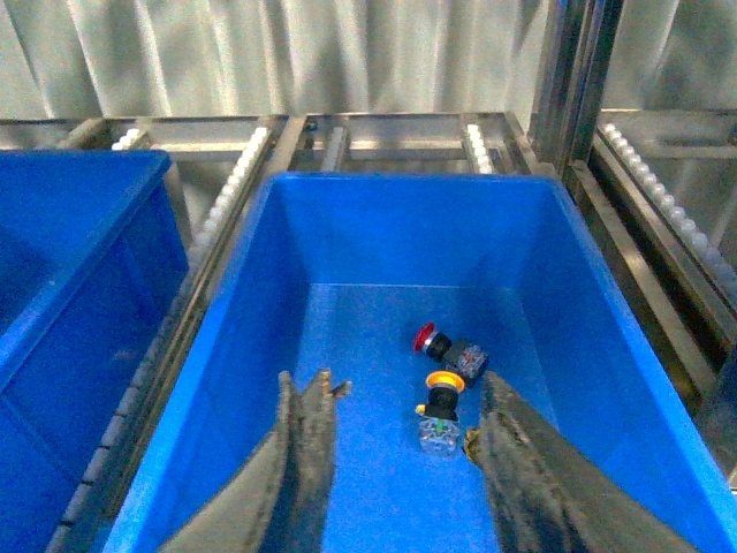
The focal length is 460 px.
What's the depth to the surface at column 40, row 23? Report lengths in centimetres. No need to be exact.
98 cm

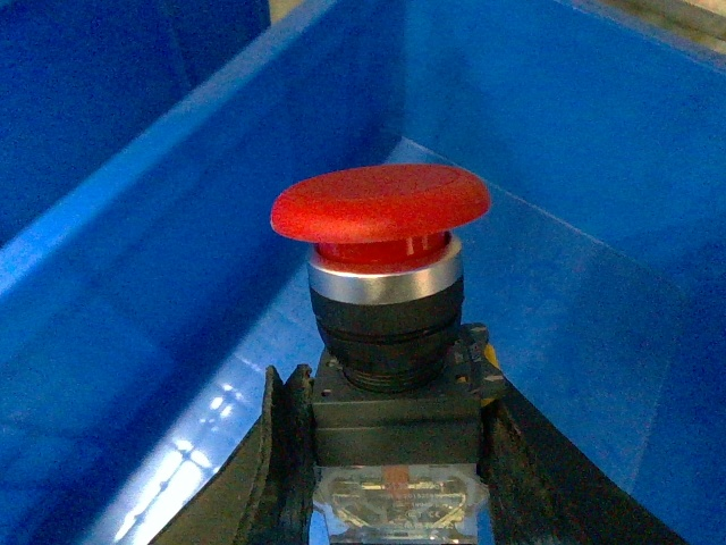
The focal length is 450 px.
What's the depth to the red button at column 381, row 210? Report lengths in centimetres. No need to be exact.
7 cm

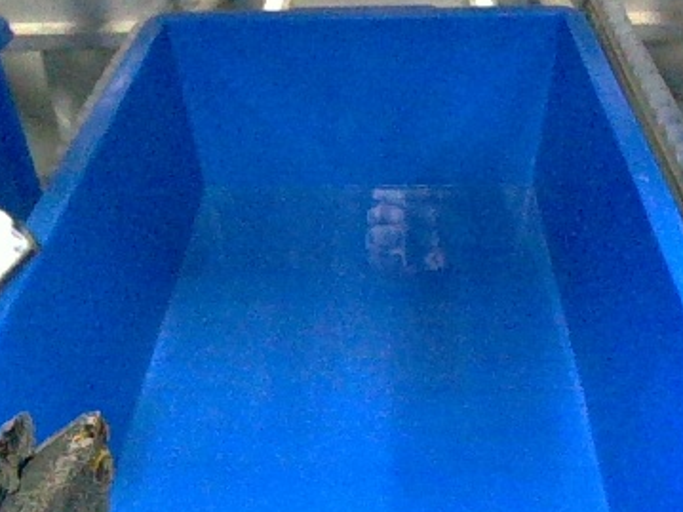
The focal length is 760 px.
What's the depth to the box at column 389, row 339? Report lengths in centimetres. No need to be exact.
59 cm

